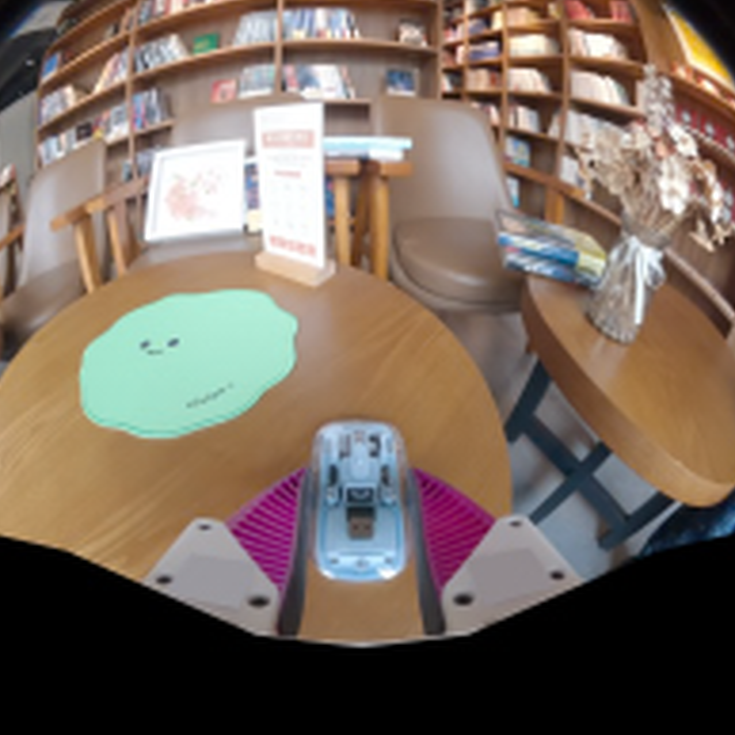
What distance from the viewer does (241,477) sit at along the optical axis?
0.684ft

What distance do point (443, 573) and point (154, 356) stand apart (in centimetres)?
32.1

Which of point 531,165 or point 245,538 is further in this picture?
point 531,165

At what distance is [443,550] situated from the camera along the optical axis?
0.092m

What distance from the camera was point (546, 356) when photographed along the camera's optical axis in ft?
1.204

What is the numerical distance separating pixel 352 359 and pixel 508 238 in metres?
0.344

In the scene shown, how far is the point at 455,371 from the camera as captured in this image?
0.296 meters

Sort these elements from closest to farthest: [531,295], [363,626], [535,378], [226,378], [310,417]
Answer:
[363,626], [310,417], [226,378], [531,295], [535,378]

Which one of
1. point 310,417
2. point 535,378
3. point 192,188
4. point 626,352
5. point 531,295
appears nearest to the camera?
point 310,417

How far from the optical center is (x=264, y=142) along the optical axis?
1.039 feet

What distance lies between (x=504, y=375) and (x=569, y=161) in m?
1.743

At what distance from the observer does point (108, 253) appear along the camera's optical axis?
75.0cm

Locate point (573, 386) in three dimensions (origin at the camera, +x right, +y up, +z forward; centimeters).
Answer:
(23.1, -2.5, 32.4)

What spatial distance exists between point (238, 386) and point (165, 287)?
23.8 cm

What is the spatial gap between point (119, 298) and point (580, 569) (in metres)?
1.074

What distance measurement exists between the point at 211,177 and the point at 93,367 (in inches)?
29.41

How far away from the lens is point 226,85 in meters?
1.280

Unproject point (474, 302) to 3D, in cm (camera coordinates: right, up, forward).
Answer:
(22.7, 13.5, 67.5)

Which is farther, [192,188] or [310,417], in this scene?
[192,188]

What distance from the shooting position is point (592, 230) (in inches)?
71.42

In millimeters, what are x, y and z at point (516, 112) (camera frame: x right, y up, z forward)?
(1295, 2145, 1986)

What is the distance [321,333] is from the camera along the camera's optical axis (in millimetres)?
326

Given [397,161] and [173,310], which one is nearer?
[173,310]
